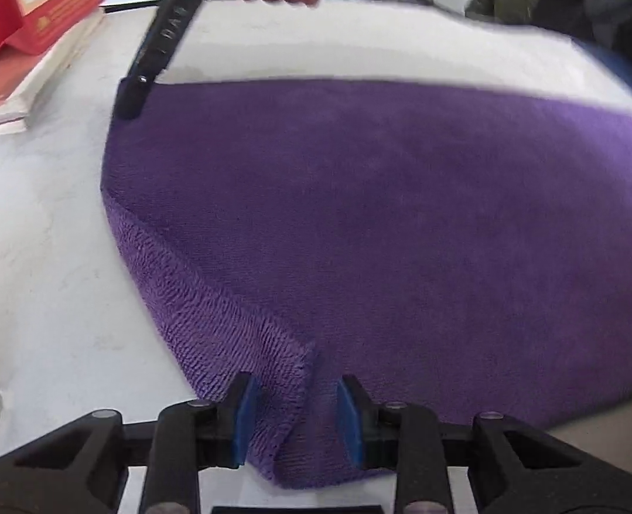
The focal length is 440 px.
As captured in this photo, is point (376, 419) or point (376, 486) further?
point (376, 486)

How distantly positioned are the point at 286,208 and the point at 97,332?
4.59 inches

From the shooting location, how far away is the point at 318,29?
44.0 cm

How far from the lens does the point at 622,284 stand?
22.7 cm

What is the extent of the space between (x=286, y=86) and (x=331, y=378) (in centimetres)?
24.3

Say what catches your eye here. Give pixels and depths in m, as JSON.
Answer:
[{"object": "purple towel", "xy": [405, 232], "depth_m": 0.231}]

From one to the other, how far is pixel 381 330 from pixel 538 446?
0.371 ft

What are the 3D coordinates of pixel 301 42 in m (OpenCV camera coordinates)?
(-0.012, -0.219, 0.408)

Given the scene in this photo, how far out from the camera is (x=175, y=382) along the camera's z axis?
0.555 feet

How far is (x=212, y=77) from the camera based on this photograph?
342 millimetres

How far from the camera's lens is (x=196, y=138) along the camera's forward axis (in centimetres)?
27.2

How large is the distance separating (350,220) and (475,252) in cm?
7.0

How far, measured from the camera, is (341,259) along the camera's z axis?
21.4cm

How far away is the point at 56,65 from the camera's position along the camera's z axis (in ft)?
1.039

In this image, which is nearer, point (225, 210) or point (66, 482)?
point (66, 482)

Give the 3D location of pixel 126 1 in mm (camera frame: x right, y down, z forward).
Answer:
(-282, -396, 539)

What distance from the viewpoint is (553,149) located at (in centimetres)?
32.0
